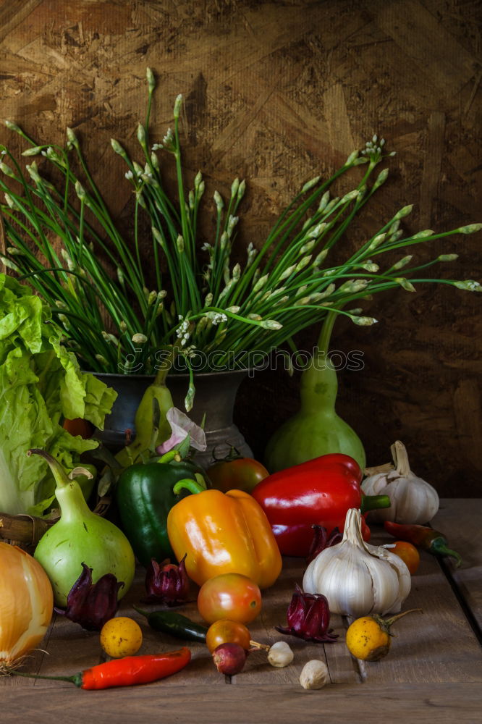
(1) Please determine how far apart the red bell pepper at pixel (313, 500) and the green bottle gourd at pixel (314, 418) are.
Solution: Approx. 11.4 cm
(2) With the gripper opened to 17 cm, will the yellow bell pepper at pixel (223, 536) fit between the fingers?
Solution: Yes
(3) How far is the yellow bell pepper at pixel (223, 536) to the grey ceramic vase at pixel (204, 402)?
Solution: Approx. 15.6 cm
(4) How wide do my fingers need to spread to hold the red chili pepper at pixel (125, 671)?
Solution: Approx. 1.7 cm
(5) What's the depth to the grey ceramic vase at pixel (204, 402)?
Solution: Approx. 92.2 cm
